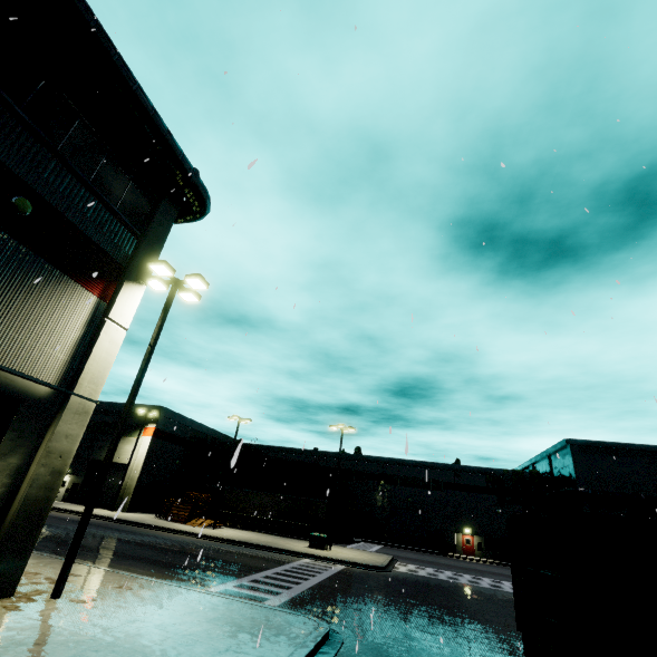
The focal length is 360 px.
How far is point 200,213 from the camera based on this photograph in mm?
15110

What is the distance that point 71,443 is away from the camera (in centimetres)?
1030

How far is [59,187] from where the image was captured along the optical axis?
998 cm

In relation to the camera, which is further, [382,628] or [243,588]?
[243,588]

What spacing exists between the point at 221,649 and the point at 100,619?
9.98 feet

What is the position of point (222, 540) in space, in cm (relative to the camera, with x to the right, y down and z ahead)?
(-801, 1586, 2707)

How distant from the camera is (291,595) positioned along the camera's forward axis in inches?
569

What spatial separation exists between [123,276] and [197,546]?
1964 centimetres

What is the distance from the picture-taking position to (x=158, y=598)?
1051 cm

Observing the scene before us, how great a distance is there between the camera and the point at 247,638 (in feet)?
28.0

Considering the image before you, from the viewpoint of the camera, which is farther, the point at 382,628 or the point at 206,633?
the point at 382,628

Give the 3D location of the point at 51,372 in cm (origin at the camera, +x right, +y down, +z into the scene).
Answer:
(-775, 119, 989)

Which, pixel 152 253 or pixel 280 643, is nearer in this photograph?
pixel 280 643

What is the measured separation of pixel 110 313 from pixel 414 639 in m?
14.0

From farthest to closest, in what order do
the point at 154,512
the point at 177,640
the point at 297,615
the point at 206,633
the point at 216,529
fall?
the point at 154,512 → the point at 216,529 → the point at 297,615 → the point at 206,633 → the point at 177,640

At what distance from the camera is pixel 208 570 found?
16608 millimetres

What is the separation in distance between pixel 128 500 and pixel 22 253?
35976 millimetres

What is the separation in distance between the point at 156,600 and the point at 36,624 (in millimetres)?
3358

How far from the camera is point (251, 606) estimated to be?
36.5ft

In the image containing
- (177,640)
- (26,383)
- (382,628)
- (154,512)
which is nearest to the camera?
(177,640)

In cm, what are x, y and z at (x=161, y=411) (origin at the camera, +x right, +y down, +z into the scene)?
(-1919, 933, 4071)

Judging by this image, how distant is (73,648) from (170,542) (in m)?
18.9

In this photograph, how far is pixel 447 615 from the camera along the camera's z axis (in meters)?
15.1
